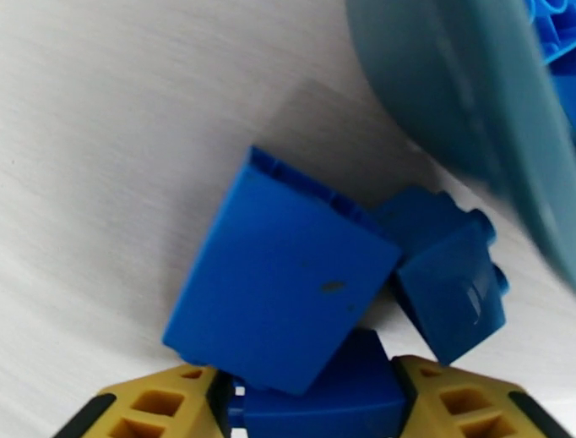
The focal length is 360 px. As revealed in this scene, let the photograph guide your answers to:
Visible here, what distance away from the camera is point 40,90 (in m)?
0.07

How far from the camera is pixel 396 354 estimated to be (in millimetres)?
107

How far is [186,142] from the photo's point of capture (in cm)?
8.2

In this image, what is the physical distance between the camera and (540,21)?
5.7 centimetres

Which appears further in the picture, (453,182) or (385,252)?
(453,182)

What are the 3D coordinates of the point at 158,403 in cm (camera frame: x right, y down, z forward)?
(-3.1, 4.4, 7.2)

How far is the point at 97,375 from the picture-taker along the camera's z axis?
0.10 meters

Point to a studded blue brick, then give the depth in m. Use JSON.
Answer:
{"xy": [450, 295], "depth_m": 0.067}

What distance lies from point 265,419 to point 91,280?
61mm

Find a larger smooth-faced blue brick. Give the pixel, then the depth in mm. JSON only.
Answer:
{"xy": [281, 287], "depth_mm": 60}

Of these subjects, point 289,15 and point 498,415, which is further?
point 289,15

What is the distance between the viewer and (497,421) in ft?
0.18

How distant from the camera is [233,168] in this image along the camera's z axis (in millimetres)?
85

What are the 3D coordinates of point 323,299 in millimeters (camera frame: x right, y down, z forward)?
(6, 14, 61)

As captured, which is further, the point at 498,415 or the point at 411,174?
the point at 411,174

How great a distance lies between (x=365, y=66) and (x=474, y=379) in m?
0.08

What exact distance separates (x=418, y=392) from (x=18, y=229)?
11.6 centimetres

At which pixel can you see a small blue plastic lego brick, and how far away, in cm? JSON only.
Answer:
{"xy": [315, 419], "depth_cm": 6.9}

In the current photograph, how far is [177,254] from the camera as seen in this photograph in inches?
3.52

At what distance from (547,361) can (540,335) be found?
0.087ft
